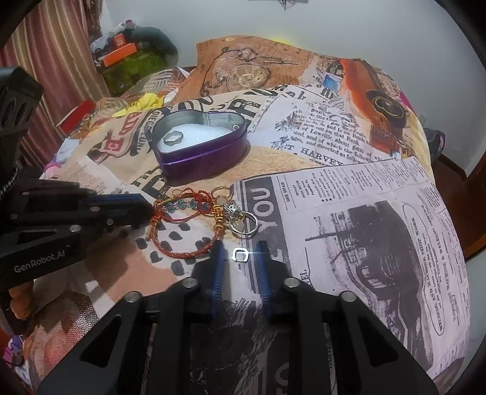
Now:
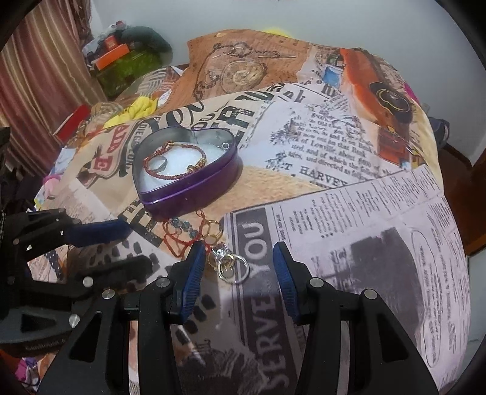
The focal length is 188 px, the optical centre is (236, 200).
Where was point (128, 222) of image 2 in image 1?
[142, 186]
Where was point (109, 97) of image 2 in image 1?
[113, 94]
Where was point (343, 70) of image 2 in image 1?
[341, 79]
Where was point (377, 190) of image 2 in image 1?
[369, 171]
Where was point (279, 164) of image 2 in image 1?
[283, 145]
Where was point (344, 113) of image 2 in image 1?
[340, 110]
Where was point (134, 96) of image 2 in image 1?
[139, 94]
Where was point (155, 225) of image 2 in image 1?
[169, 189]
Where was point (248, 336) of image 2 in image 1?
[258, 285]
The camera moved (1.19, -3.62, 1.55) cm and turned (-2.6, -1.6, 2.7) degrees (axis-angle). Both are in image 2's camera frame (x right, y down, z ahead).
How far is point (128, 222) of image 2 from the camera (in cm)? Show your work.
Same point in image 1: (142, 186)
Lens distortion: too large to triangulate
Depth by eye ≈ 15.0 cm
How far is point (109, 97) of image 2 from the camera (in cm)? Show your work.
Same point in image 1: (113, 94)
Lens distortion: too large to triangulate
Depth by eye ≈ 124.4 cm
